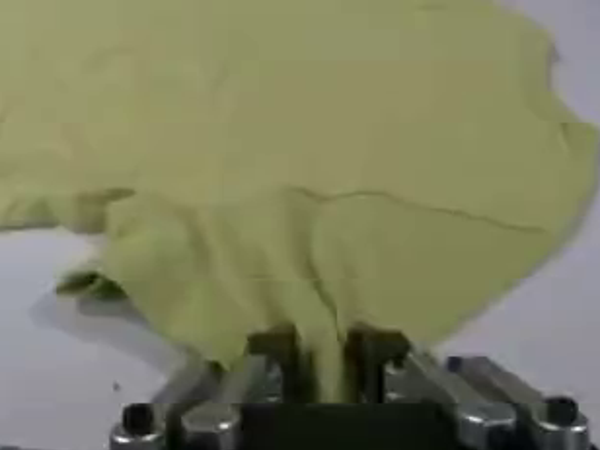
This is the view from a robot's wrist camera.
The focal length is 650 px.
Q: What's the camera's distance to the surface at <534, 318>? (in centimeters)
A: Somewhere near 23.6cm.
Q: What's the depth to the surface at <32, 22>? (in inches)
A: I'd estimate 17.3in.
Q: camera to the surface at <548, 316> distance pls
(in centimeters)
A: Depth: 23.7cm.
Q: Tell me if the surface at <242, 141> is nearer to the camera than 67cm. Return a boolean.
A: True
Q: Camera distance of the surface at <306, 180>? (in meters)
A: About 0.300m.
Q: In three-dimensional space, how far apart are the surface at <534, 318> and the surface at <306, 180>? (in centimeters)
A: Just about 11.8cm.
